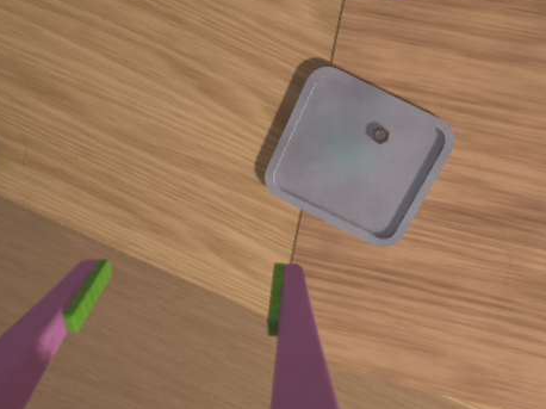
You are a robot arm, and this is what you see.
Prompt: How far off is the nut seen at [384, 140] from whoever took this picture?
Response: Its depth is about 373 millimetres.

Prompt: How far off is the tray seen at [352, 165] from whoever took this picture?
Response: Its depth is about 390 millimetres.

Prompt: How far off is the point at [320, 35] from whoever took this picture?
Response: Its depth is about 375 millimetres.

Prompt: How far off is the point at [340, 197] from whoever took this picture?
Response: Its depth is about 398 millimetres.

